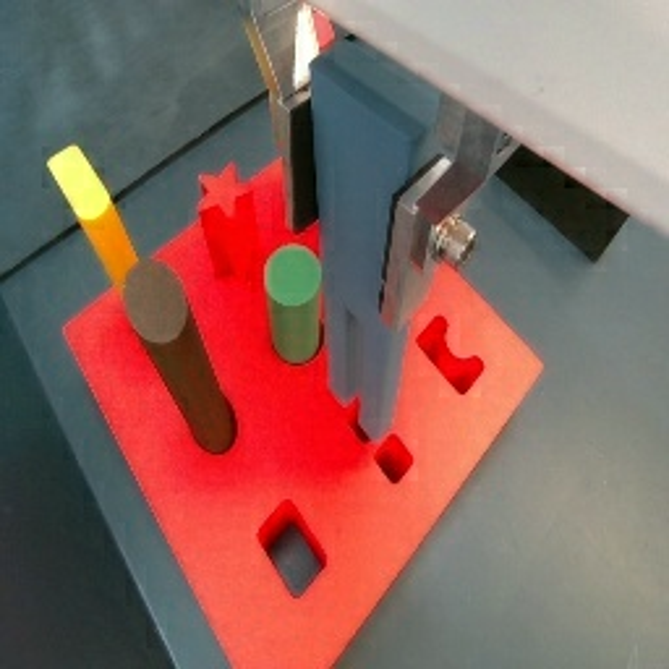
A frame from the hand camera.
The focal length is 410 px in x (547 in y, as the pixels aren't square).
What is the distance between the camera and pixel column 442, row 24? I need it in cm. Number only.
7.4
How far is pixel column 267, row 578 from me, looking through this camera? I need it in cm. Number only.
21.8
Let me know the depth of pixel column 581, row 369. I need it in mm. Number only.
327
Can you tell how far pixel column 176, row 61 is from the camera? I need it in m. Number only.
0.387
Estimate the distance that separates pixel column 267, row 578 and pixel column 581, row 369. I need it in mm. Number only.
272
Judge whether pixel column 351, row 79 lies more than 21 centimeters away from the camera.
No.
